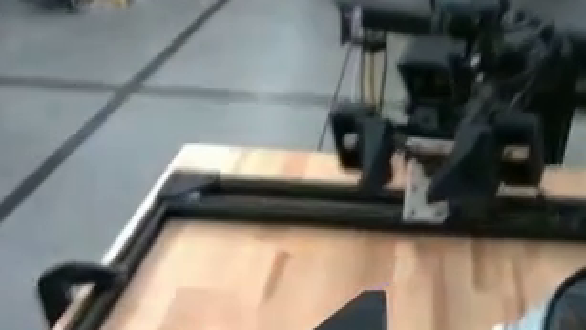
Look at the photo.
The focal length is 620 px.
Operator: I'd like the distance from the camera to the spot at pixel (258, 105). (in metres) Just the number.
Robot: 3.005
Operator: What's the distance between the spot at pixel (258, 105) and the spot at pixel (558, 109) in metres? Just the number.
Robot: 2.139
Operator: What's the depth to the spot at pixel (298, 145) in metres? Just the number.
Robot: 2.642
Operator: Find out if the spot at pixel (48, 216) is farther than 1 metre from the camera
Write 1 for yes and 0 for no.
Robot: 1
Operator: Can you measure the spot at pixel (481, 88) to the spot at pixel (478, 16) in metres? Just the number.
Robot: 0.073
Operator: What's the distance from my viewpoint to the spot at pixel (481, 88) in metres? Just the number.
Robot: 0.599
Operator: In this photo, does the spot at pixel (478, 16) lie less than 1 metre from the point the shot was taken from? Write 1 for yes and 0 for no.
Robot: 1
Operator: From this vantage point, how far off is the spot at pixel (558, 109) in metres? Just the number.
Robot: 0.951
